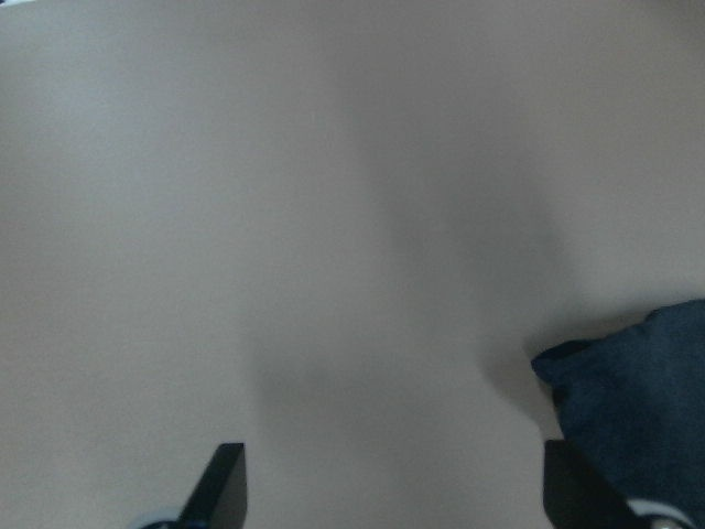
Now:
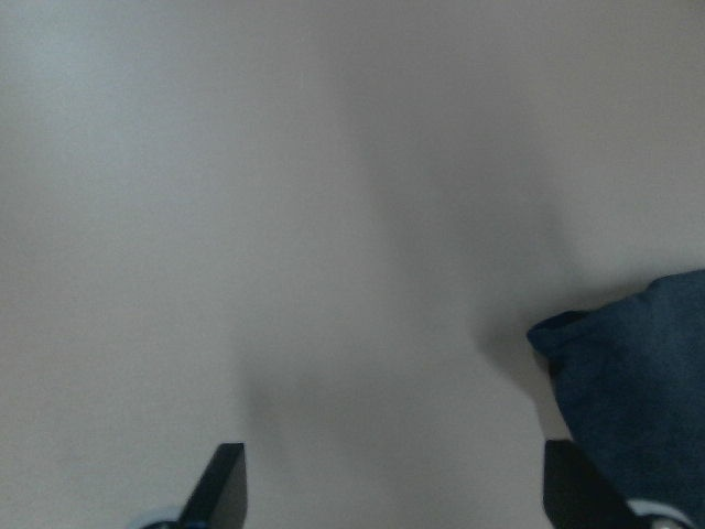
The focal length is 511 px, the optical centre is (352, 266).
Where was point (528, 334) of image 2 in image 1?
[532, 363]
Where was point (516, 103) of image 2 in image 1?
[520, 138]
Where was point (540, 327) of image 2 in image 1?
[543, 357]
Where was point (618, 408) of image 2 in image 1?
[619, 434]
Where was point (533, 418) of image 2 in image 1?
[538, 444]
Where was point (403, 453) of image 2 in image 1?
[414, 478]
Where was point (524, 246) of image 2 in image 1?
[529, 277]
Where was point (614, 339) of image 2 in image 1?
[614, 369]
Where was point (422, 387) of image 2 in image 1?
[431, 414]
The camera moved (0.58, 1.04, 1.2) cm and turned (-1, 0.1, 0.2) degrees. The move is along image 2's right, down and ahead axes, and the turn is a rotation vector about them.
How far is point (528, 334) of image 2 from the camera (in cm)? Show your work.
Same point in image 1: (532, 363)
Lens distortion: small
Without the rotation = (532, 363) rotated by (1, -0.1, -0.2) degrees = (531, 353)
Disparity in y = 353 - 334 = 19 px
Pixels from centre = 353 - 266 = 87 px
Depth = (focal length * move down - pixels from centre * move ahead) / disparity = (511 * 1.04 - 87 * 1.2) / 19 = (531.44 - 104.4) / 19 = 427.04 / 19 = 22.5 cm
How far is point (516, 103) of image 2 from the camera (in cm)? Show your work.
Same point in image 1: (520, 138)
Lens distortion: small
Without the rotation = (520, 138) rotated by (1, -0.1, -0.2) degrees = (519, 128)
Disparity in y = 128 - 103 = 25 px
Pixels from centre = 128 - 266 = -138 px
Depth = (focal length * move down - pixels from centre * move ahead) / disparity = (511 * 1.04 - (-138) * 1.2) / 25 = (531.44 - (-165.6)) / 25 = 697.04 / 25 = 27.9 cm
